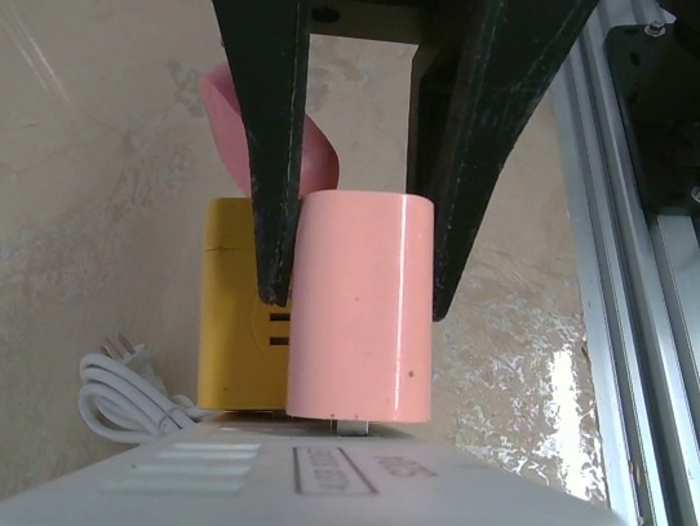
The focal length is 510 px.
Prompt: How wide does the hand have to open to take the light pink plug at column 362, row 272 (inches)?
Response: Roughly 1.0 in

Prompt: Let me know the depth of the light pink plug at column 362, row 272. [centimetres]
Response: Roughly 9.1 cm

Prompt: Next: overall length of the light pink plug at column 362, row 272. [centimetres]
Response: Roughly 4.1 cm

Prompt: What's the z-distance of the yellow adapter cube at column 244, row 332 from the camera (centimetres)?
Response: Roughly 12.7 cm

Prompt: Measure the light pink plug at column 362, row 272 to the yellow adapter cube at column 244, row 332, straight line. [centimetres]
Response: Roughly 4.5 cm

